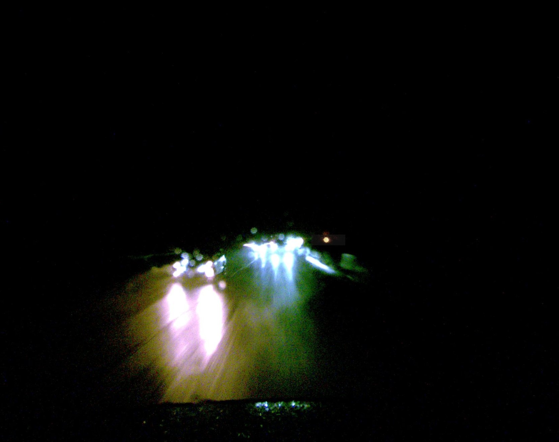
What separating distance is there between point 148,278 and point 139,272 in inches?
150

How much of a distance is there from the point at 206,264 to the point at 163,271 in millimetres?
7686

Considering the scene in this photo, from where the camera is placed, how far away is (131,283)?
43.9 ft

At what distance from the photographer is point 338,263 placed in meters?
15.2

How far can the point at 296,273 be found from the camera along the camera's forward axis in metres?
15.5

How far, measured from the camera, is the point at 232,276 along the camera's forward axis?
15140 mm

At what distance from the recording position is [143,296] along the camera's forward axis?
9798 mm

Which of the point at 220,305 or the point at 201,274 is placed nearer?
the point at 220,305

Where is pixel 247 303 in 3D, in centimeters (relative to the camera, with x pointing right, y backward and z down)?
(-89, -821, 226)

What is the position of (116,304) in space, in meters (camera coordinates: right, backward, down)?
(-4.80, -8.69, 2.43)

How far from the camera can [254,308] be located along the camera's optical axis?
7.58 m

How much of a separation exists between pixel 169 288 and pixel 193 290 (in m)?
0.93

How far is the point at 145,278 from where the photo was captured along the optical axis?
14.9 meters

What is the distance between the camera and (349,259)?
12.7 meters

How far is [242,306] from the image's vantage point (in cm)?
788

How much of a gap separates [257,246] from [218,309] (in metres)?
43.0

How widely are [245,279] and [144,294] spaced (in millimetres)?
4373

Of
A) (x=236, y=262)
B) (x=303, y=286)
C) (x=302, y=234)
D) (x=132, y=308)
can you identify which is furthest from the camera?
(x=236, y=262)

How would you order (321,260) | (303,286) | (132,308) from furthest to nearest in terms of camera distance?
(321,260)
(303,286)
(132,308)

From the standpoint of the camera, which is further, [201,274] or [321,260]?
[321,260]

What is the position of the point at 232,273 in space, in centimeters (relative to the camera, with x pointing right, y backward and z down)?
(-252, -1634, 282)

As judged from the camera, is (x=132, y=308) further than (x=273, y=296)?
No

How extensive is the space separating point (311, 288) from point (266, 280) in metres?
3.23
